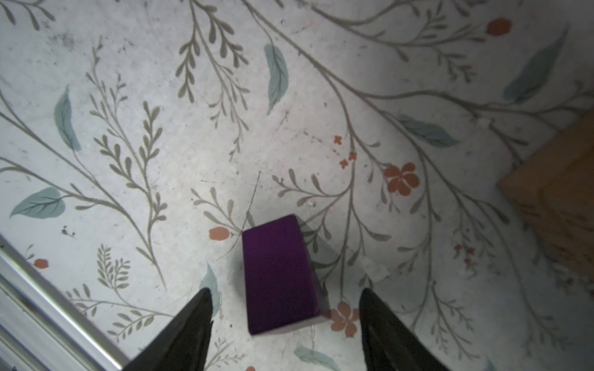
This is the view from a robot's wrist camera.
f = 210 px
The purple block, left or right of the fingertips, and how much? 1 mm left to line up with the purple block.
